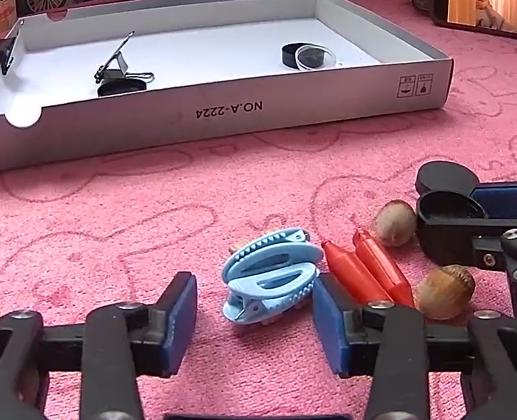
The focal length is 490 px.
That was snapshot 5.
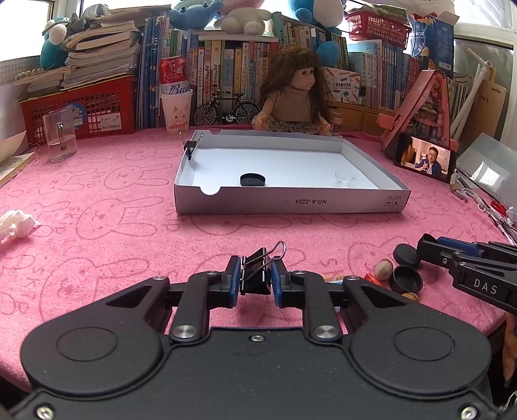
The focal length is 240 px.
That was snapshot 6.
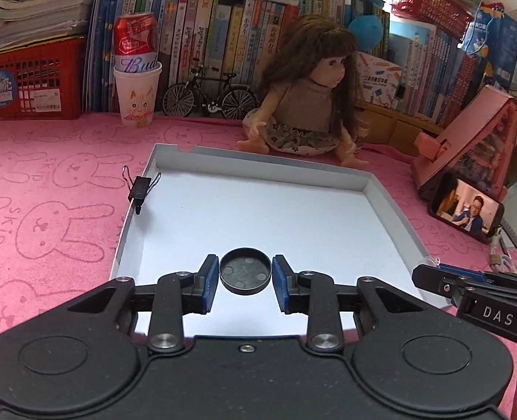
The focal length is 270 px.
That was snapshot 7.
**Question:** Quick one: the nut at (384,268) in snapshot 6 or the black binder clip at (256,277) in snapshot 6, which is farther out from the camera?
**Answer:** the nut

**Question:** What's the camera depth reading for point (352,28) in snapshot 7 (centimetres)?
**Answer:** roughly 42.3 cm

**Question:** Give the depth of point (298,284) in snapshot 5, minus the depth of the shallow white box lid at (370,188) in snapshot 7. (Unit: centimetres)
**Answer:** -21.3 cm

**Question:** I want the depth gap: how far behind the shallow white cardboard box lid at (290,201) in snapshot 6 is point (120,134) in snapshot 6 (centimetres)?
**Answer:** roughly 26.6 cm

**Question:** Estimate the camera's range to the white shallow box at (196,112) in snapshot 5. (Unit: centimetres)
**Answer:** roughly 26.0 cm

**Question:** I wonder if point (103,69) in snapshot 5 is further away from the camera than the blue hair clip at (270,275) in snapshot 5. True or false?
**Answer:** true

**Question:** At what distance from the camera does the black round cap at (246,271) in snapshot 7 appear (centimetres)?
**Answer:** roughly 16.5 cm

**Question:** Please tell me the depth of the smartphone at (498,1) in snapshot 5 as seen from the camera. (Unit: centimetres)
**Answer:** roughly 46.4 cm

